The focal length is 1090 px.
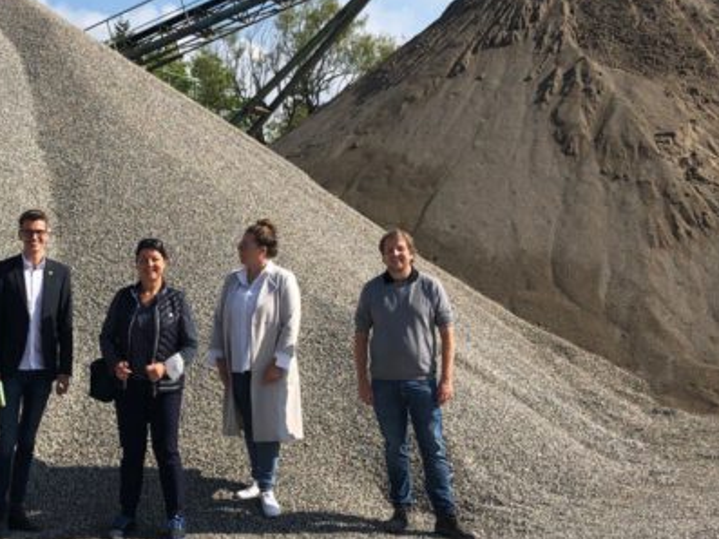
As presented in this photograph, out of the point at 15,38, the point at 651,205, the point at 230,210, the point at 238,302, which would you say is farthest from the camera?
the point at 651,205

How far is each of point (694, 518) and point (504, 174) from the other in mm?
11130

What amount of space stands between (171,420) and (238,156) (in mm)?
7134

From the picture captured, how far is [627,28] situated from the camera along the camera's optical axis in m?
20.9

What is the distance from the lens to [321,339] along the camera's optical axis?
31.2 ft

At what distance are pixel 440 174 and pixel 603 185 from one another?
268 centimetres

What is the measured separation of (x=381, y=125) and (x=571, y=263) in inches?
204

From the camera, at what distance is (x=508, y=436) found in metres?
9.09

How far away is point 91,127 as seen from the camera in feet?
38.4

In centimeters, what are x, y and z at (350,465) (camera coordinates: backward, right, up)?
(-808, -8, -143)

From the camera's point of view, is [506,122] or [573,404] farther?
[506,122]

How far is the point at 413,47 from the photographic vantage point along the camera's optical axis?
2282cm

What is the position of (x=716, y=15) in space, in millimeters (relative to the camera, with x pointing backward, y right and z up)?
(-21583, 6675, 4826)

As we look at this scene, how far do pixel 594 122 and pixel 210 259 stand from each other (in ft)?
35.5

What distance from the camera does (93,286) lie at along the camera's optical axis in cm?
935

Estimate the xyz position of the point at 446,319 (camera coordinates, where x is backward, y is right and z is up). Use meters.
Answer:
(-7.35, 0.56, -0.32)

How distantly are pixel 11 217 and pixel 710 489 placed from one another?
637cm

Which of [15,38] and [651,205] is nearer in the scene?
[15,38]

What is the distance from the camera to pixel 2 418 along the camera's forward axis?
6.46 metres

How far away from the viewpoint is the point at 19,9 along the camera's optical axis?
14118mm

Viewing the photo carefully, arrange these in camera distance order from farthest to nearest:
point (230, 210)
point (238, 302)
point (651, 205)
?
point (651, 205), point (230, 210), point (238, 302)

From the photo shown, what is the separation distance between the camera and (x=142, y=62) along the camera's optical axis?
70.7ft
